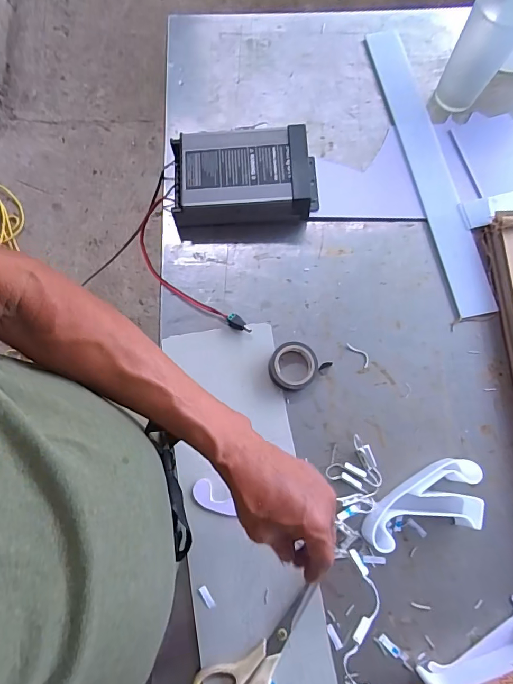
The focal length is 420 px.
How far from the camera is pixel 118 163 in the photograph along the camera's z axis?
1477mm

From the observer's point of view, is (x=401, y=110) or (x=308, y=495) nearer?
(x=308, y=495)

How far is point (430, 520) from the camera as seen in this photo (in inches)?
18.79

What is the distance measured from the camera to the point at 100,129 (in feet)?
4.835

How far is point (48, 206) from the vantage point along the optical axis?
1412 millimetres

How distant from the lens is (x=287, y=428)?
19.73 inches

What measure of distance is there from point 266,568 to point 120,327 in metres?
0.312

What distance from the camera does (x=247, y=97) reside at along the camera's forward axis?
2.018 ft

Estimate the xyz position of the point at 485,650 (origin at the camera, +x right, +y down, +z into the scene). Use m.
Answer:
(0.240, 0.324, 0.438)

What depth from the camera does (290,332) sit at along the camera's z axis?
0.529 m

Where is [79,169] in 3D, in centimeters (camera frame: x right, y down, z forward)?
(-61.2, -59.4, 143.5)

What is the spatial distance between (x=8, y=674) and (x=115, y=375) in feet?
0.622

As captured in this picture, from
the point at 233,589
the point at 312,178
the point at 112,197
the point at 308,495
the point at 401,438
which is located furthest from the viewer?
the point at 112,197

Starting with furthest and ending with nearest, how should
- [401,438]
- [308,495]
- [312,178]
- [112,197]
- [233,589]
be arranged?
[112,197] → [312,178] → [401,438] → [233,589] → [308,495]

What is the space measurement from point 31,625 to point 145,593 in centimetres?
7.3

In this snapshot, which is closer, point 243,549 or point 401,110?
point 243,549

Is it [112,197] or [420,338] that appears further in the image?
[112,197]

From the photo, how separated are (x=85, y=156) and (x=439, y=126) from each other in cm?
123.8

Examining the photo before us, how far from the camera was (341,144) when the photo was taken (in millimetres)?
604

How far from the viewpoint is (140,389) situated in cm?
33.2

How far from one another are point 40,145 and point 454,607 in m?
1.700

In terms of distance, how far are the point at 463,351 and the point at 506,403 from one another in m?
0.078

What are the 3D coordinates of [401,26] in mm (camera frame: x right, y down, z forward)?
(219, -479, 655)
